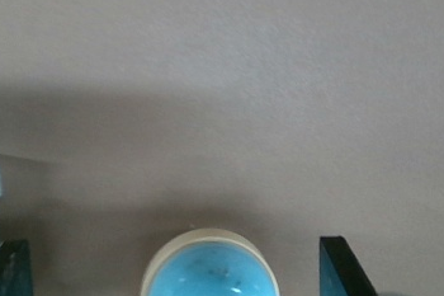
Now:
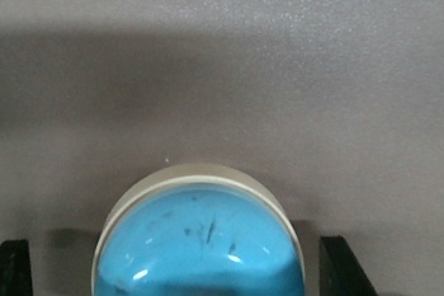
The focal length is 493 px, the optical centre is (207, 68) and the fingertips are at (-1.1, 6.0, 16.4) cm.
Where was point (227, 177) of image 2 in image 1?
[234, 239]
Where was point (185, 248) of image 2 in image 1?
[207, 283]
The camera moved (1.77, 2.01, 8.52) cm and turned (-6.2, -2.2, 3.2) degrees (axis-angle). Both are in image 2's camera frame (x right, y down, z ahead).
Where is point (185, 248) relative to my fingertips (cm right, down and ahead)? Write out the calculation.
Match in image 1: (207, 283)
Lens distortion: small
With the camera's turn undone = (207, 283) rotated by (6.2, 2.2, -3.2) degrees = (236, 222)
Disparity in x = 236 - 185 = 51 px
Pixels from centre = 236 - 207 = 29 px
Depth = (focal length × move right - pixels from centre × move ahead) / disparity = (493 × 1.77 - 29 × 8.52) / 51 = (872.61 - 247.08) / 51 = 625.53 / 51 = 12.3 cm
Right of the camera = (x - centre x) × depth / focal length = (185 - 207) × 12.3 / 493 = -0.5 cm
Down from the camera = (y - centre y) × depth / focal length = (248 - 68) × 12.3 / 493 = 4.5 cm
Offset = (right, down, depth) - fingertips = (-0.5, 4.5, 12.3) - (-1.1, 6.0, 16.4) = (0.6, -1.5, -4.1) cm
Between the fingers? no
